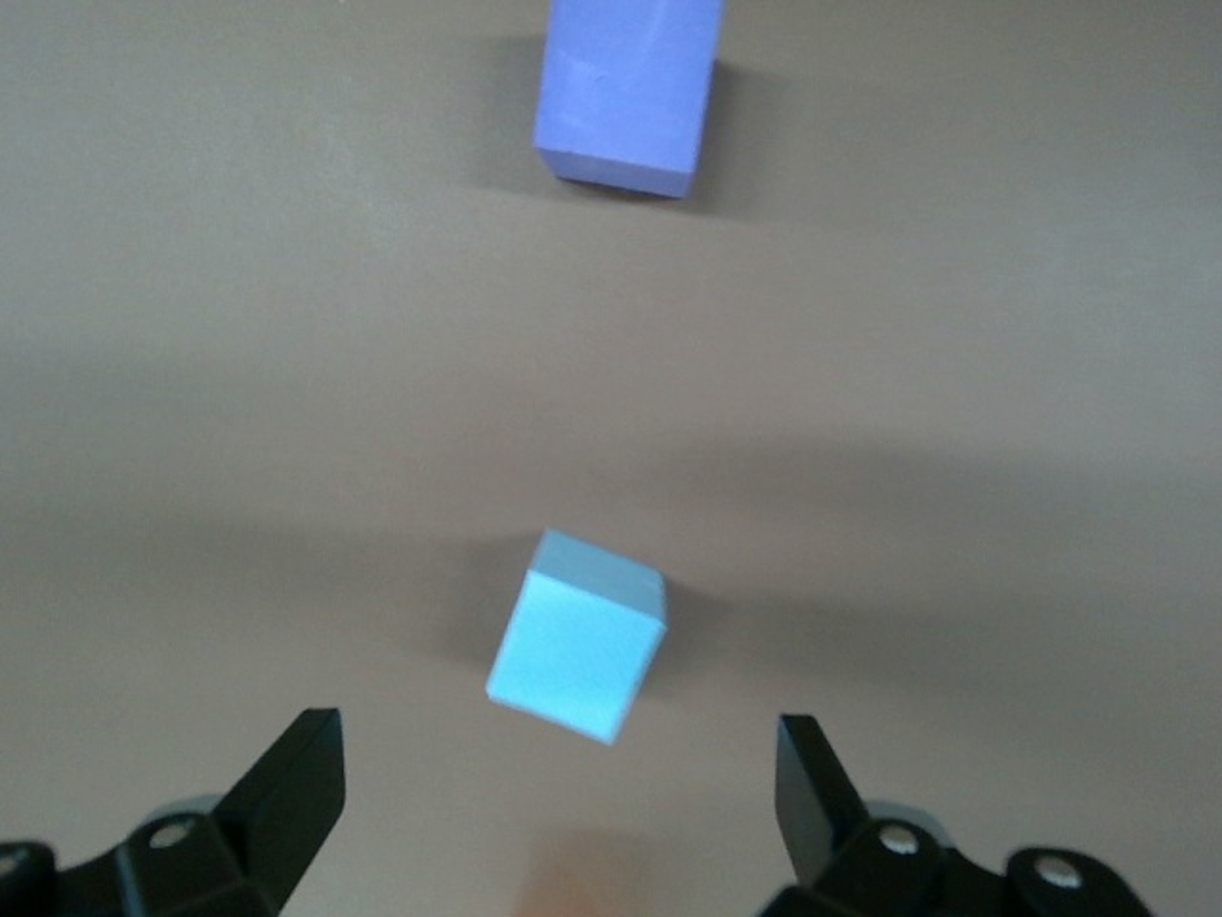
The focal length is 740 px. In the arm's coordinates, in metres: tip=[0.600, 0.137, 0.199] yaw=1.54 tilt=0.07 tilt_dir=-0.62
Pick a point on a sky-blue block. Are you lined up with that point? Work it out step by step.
Sky-blue block: pixel (587, 625)
Where the gripper would land: (605, 512)
Offset right in the image ≈ -0.006 m
Offset up in the image ≈ -0.034 m
Image right, in the arm's axes = (cos(yaw), sin(yaw)) = (cos(1.54), sin(1.54)) = (0.031, 1.000)
Image up, in the arm's axes = (-sin(yaw), cos(yaw)) = (-1.000, 0.031)
Move = offset right · image right + offset up · image up = -0.006 · (0.031, 1.000) + (-0.034) · (-1.000, 0.031) = (0.034, -0.007) m
New position = tip + move = (0.600, 0.137) + (0.034, -0.007) = (0.634, 0.130) m
Length of the move = √(0.034² + (-0.007)²) = 0.035 m
Lined up (within 0.02 m)? 0.035 ≥ 0.02, so no
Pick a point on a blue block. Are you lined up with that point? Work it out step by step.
Blue block: pixel (625, 62)
Where the gripper would land: (605, 512)
Offset right in the image ≈ 0.012 m
Offset up in the image ≈ 0.182 m
Image right, in the arm's axes = (cos(yaw), sin(yaw)) = (cos(1.54), sin(1.54)) = (0.031, 1.000)
Image up, in the arm's axes = (-sin(yaw), cos(yaw)) = (-1.000, 0.031)
Move = offset right · image right + offset up · image up = 0.012 · (0.031, 1.000) + 0.182 · (-1.000, 0.031) = (-0.182, 0.018) m
New position = tip + move = (0.600, 0.137) + (-0.182, 0.018) = (0.418, 0.155) m
Length of the move = √((-0.182)² + 0.018²) = 0.183 m
Lined up (within 0.02 m)? 0.183 ≥ 0.02, so no
